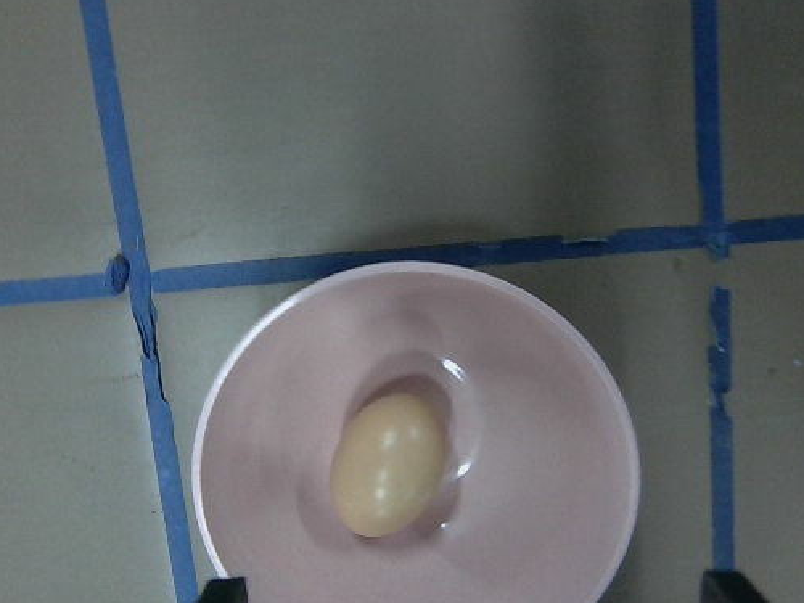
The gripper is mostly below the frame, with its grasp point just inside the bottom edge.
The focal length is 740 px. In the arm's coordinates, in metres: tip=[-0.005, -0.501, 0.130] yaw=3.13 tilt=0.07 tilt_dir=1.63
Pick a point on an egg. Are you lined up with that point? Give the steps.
Egg: at (391, 454)
Going straight down, the gripper lands at: (443, 426)
Gap right in the picture ≈ -0.019 m
Gap up in the picture ≈ -0.006 m
Picture right, in the arm's axes = (cos(yaw), sin(yaw)) = (cos(3.13), sin(3.13)) = (-1.000, 0.012)
Picture up, in the arm's axes = (-sin(yaw), cos(yaw)) = (-0.012, -1.000)
Move = gap right * picture right + gap up * picture up = -0.019 * (-1.000, 0.012) + (-0.006) * (-0.012, -1.000) = (0.019, 0.006) m
Goal = tip + move = (-0.005, -0.501) + (0.019, 0.006) = (0.014, -0.495) m
Length of the move = sqrt(0.019^2 + 0.006^2) = 0.01992 m
Lined up (within 0.02 m)? 0.01992 < 0.02, so yes
